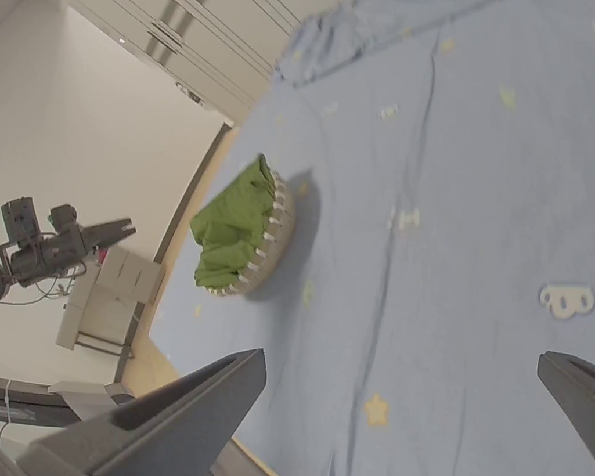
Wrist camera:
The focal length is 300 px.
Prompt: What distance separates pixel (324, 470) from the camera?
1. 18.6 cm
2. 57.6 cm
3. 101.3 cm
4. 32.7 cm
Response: 4

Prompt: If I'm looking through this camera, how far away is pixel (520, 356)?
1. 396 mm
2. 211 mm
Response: 2

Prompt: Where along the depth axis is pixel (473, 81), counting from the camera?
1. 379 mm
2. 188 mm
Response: 1

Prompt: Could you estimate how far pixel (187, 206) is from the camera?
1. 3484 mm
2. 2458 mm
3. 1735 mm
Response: 1

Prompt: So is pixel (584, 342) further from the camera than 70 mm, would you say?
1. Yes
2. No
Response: 1

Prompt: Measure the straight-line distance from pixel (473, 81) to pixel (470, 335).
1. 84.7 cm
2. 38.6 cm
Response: 2

